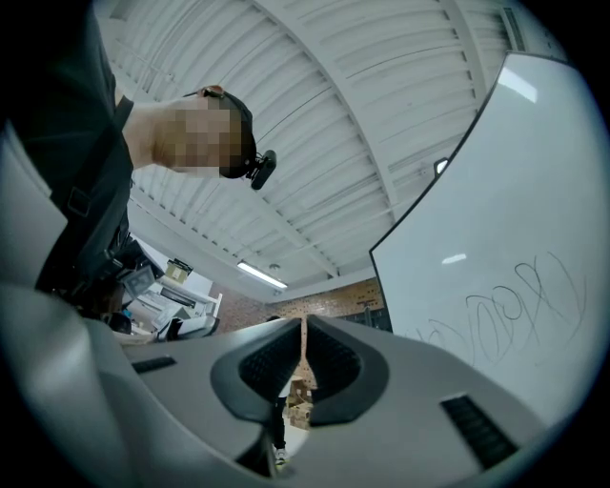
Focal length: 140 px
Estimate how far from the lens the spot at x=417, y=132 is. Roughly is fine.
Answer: 4 ft
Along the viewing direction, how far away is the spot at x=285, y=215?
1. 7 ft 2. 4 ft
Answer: 1
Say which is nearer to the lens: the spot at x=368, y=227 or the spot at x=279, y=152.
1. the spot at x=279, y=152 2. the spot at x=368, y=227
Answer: 1
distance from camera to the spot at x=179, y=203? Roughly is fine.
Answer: 6 ft
